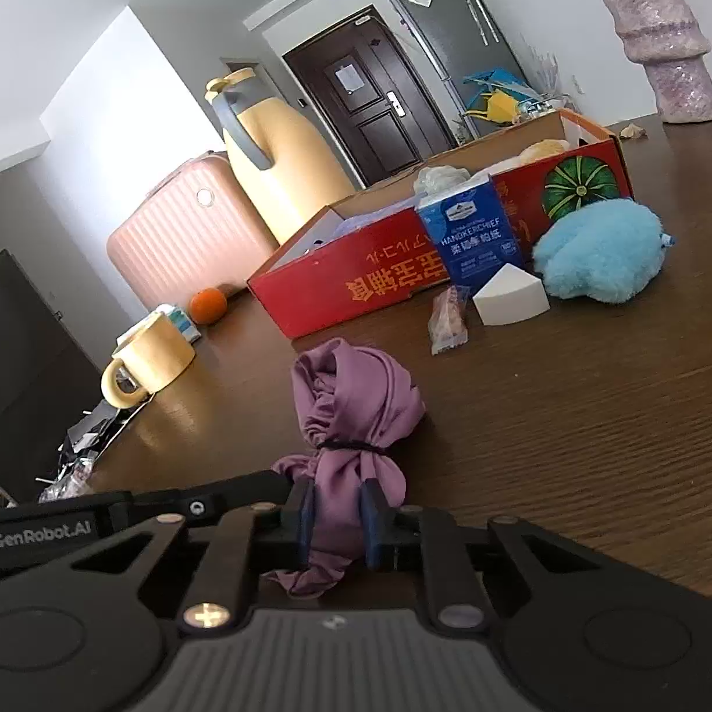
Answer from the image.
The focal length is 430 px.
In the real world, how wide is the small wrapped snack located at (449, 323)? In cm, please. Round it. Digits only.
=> 2
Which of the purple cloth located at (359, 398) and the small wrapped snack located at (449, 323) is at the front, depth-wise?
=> purple cloth
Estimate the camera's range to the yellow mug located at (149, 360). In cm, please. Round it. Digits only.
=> 53
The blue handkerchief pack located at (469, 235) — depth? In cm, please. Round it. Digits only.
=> 26
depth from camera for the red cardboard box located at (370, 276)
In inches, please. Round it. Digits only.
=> 13
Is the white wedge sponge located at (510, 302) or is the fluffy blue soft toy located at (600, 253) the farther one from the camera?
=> white wedge sponge
